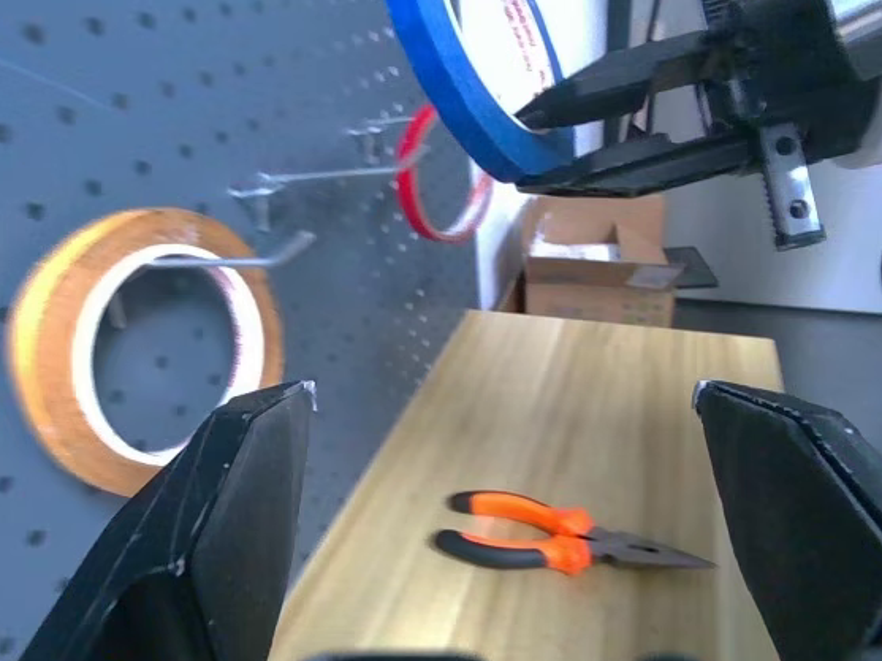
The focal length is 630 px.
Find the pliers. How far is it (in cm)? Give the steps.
Location: (561, 544)
Opposite edges: (569, 575), (576, 509)
Size in pixels = √((576 − 569)² + (575 − 509)²) = 66 px
True size ≈ 4.2 cm
Depth = focal length × true size / size in pixels = 630 × 4.2 / 66 = 40.1 cm
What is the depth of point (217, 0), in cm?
26.6
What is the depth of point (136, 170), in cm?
23.3
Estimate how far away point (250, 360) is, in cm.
26.2
